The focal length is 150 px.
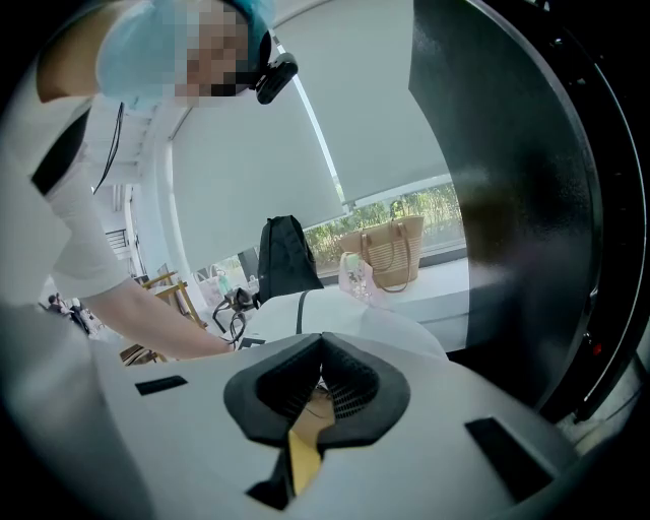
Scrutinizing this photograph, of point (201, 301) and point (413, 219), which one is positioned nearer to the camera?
point (413, 219)

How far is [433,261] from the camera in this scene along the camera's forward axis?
66.2cm

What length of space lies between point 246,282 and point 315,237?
0.64 m

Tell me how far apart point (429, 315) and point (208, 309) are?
1.50m

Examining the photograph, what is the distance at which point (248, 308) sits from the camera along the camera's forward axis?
0.84 m

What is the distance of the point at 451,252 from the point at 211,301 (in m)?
1.70

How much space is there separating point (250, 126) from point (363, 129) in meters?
0.74

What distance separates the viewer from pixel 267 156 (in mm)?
778

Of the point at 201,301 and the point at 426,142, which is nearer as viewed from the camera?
the point at 426,142

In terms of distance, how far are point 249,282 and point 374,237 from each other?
735 millimetres

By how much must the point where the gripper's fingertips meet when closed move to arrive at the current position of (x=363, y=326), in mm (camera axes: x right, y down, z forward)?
(112, 143, 295)

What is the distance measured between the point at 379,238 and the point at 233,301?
0.85 m

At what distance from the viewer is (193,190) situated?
1.04m

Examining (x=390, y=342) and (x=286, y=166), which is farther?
(x=286, y=166)

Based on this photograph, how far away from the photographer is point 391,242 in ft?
1.90

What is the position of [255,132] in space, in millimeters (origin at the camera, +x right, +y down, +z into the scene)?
(-440, -780, 763)

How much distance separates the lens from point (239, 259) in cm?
105.4

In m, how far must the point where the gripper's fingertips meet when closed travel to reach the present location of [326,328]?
0.38

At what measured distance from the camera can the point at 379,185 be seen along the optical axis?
60.3 cm

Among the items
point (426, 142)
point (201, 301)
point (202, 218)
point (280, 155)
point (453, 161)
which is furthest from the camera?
point (201, 301)

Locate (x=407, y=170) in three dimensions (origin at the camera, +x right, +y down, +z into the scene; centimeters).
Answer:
(34.3, -36.0, 54.8)

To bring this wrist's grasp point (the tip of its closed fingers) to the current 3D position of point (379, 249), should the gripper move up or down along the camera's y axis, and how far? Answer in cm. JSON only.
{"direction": "up", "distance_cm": 8.2}

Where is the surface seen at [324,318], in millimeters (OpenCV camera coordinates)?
(-3, 198, 471)

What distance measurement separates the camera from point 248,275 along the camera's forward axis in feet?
3.51

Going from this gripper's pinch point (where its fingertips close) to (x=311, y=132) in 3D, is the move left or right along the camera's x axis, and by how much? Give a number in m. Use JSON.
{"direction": "left", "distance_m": 0.067}

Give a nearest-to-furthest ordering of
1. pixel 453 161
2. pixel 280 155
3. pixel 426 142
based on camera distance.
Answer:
pixel 453 161 → pixel 426 142 → pixel 280 155

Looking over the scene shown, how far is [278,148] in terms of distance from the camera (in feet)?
2.45
